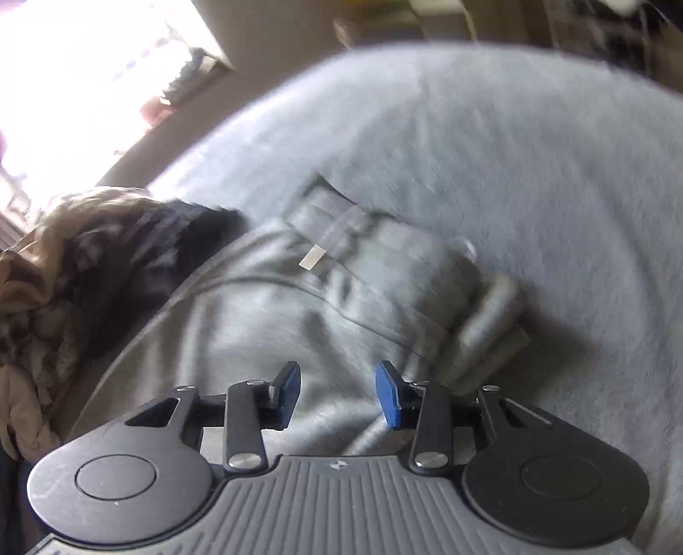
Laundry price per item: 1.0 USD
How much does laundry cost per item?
1.0 USD
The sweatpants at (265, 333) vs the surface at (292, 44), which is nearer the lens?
The sweatpants at (265, 333)
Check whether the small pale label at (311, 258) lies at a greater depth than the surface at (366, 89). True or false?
False
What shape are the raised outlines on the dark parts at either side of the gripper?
Round, like circles
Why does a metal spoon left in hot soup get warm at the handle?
Heat travels along the metal by conduction.
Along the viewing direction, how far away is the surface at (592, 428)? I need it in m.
About 0.119 m
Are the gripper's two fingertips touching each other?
No, there is a gap between them.
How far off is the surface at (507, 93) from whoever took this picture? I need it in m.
About 0.322 m
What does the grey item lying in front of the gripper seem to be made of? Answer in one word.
Fabric
